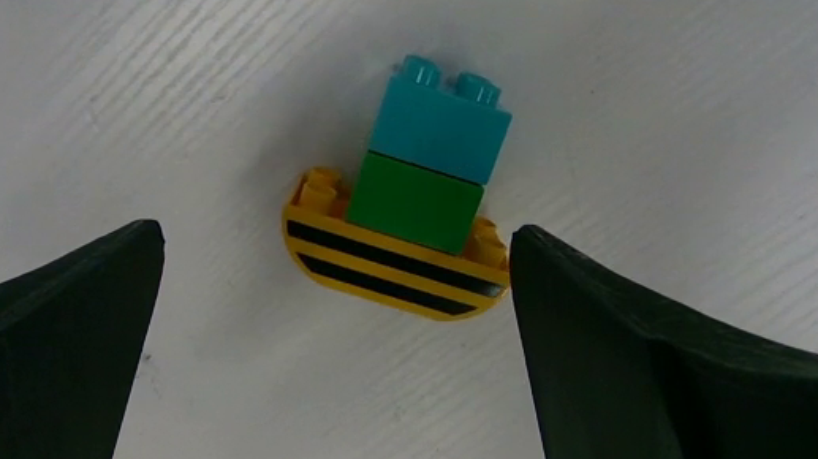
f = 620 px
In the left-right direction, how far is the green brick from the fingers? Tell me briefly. Something like 2.2 centimetres to the right.
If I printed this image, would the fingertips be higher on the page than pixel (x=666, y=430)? Yes.
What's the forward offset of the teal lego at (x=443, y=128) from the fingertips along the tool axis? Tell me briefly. Roughly 2.2 centimetres.
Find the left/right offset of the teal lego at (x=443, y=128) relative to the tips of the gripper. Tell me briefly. Estimate: 2.7 centimetres to the right.
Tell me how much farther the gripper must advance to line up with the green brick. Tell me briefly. Roughly 1.0 centimetres.
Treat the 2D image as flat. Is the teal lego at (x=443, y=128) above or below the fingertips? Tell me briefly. In the 2D image, the teal lego at (x=443, y=128) is above the fingertips.
